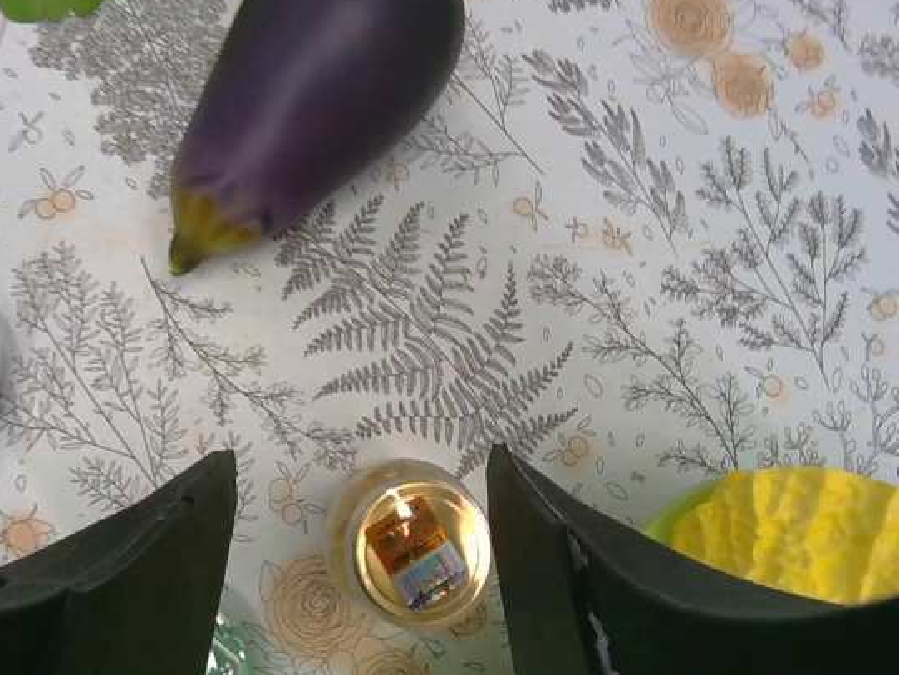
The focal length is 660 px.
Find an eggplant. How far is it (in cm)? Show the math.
Pixel: (331, 65)
Endpoints: (208, 78), (381, 154)
Apparent size = √((381 - 208)² + (154 - 78)²) = 189 px
Actual size ≈ 6.8 cm
Distance from the camera = focal length · actual size / apparent size = 660 · 6.8 / 189 = 23.7 cm
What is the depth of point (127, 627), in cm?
8.2
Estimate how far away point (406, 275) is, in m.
0.277
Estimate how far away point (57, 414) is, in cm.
25.8
